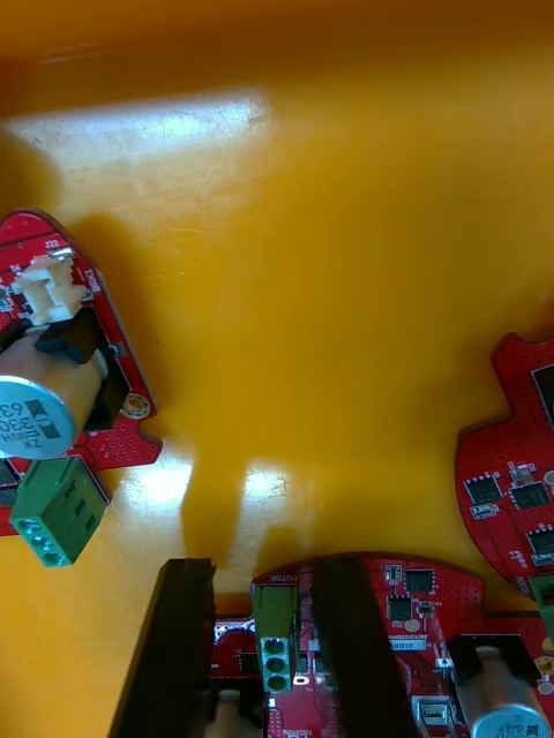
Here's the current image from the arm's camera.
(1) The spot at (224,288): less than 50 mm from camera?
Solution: no
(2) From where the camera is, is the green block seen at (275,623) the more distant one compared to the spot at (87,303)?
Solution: yes
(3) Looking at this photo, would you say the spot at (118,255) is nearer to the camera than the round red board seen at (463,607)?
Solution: yes
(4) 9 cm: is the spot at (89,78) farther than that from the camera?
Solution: no
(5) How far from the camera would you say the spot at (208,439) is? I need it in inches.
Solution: About 3.7 in from the camera.
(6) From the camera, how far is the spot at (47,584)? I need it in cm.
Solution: Looks like 11.5 cm.
